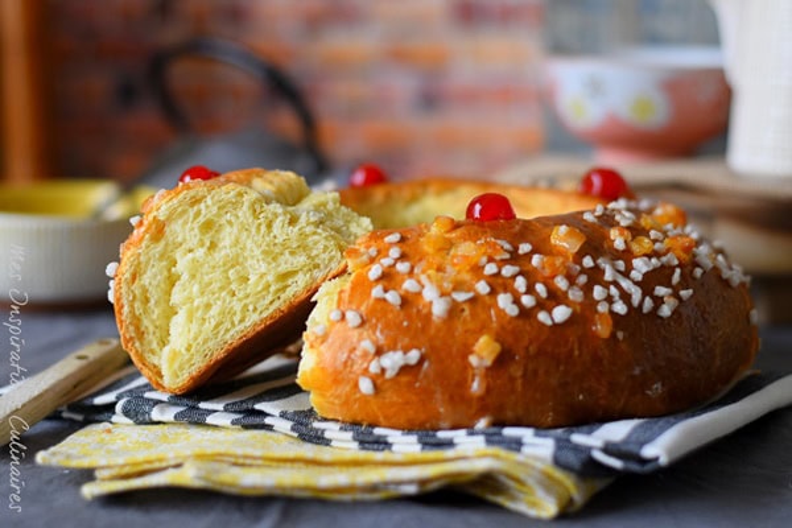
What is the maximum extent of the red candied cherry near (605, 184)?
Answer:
Roughly 2.8 centimetres.
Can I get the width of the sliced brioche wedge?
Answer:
Roughly 8.6 centimetres.
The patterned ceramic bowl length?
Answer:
Roughly 12.5 centimetres.
